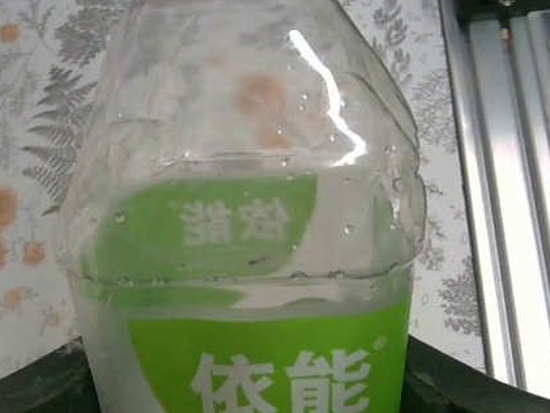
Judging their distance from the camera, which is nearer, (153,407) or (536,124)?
(153,407)

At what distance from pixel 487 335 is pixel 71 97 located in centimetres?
38.0

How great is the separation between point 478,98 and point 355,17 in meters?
0.118

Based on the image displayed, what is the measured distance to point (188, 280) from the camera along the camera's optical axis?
0.225 ft

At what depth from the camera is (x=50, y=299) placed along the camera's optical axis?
1.258ft

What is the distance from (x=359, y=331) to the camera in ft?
0.231

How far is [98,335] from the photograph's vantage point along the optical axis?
2.96 inches

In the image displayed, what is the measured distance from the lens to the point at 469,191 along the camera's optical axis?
0.372 meters

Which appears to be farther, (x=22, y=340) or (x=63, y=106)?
(x=63, y=106)

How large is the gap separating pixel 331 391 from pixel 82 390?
40 millimetres

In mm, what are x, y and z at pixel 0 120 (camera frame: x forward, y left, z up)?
(444, 243, 76)

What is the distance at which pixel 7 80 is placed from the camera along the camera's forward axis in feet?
1.503

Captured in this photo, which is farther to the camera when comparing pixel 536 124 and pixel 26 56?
pixel 26 56

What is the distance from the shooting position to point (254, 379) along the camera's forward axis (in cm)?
7.1

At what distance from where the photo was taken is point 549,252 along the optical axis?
0.351m

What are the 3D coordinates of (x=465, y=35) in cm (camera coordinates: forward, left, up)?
(41.4, -14.8, 13.2)

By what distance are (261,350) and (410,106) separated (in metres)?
0.359
